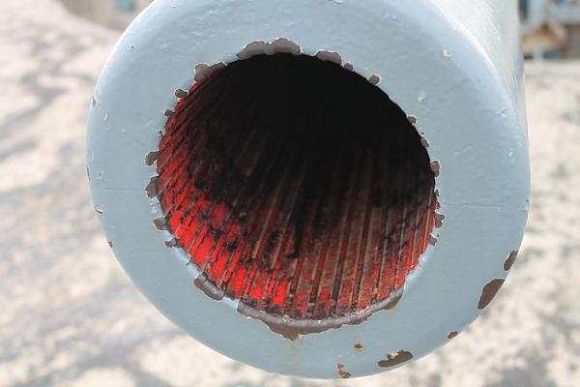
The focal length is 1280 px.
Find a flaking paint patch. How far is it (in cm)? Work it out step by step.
Position in the image: (316, 325)
Edge pixels: (241, 313), (397, 304)
Span in pixels = √((397 − 241)² + (313 − 304)²) = 156 px
Physical span ≈ 5.5 cm
Depth = focal length × physical span / span in pixels = 1280 × 5.5 / 156 = 45.1 cm
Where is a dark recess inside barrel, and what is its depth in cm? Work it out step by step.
Position in the image: (297, 186)
Edge pixels: (175, 108), (415, 265)
Span in pixels = √((415 − 175)² + (265 − 108)²) = 287 px
Physical span ≈ 11.0 cm
Depth = focal length × physical span / span in pixels = 1280 × 11.0 / 287 = 49.1 cm
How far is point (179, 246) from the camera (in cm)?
44.3
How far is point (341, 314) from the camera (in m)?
0.450
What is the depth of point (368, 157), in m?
0.551
